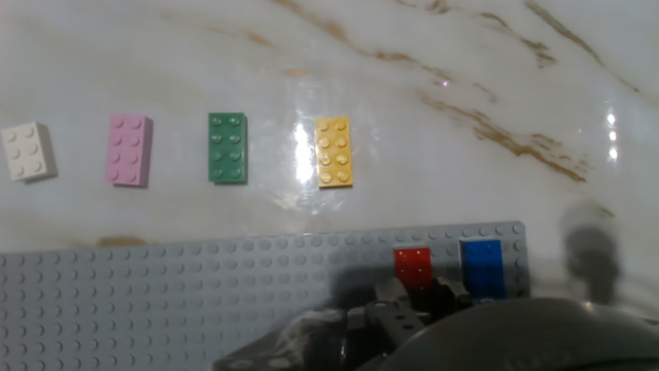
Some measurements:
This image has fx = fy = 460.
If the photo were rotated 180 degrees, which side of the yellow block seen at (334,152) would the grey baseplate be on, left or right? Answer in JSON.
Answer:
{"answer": "right"}
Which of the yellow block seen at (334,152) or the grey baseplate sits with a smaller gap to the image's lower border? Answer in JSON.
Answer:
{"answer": "the grey baseplate"}
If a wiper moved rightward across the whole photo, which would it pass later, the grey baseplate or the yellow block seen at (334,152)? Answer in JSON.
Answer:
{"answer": "the yellow block"}
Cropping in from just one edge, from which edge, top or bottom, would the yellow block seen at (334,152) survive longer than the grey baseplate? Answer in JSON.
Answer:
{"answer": "bottom"}
